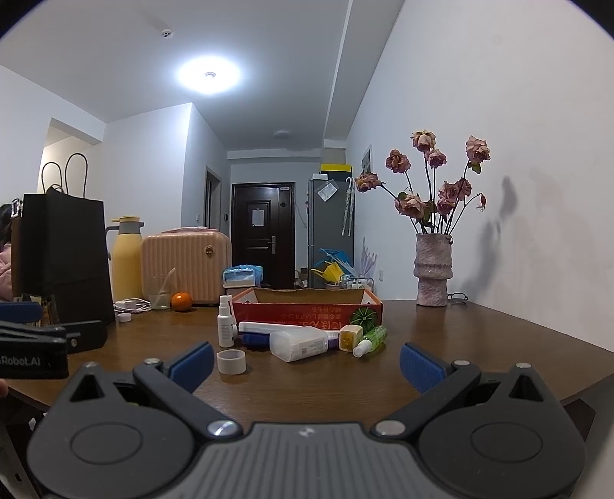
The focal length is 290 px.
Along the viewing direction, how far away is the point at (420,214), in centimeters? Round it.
about 73 cm
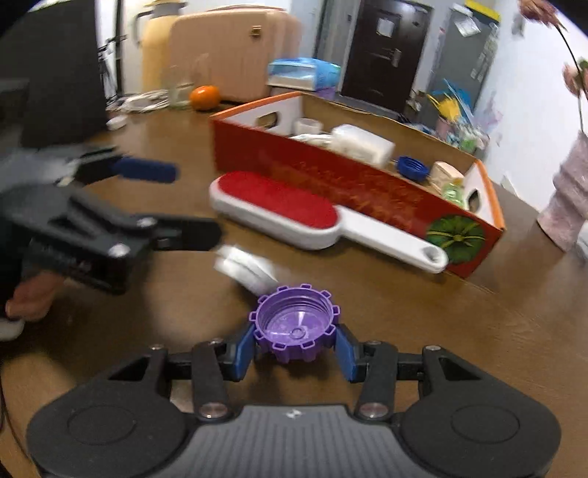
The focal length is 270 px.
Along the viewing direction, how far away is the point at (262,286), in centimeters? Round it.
about 16 cm
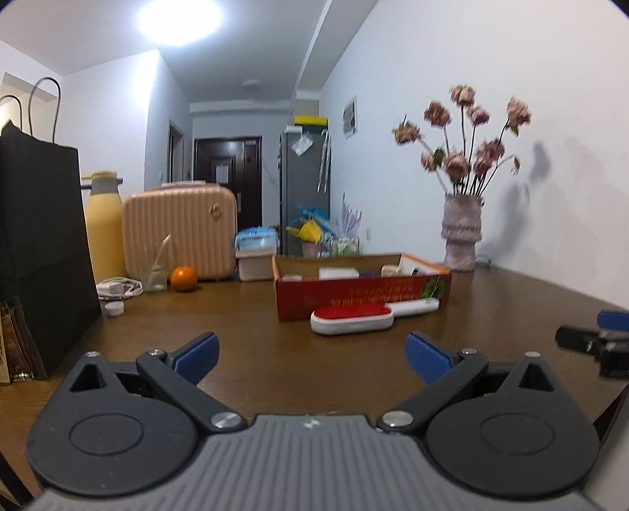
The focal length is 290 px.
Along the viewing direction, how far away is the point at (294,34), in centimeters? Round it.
about 226 cm
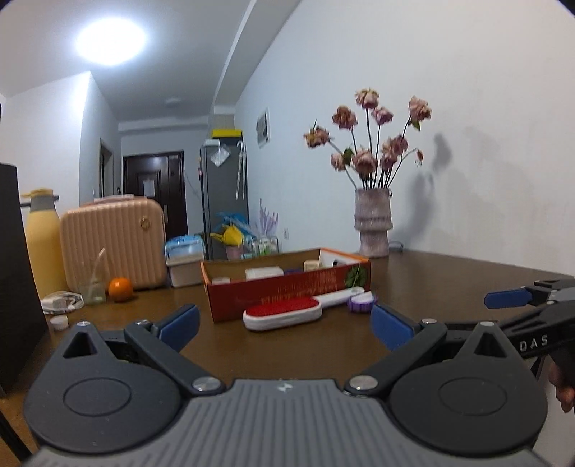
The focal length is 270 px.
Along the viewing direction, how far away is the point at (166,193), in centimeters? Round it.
about 443 cm
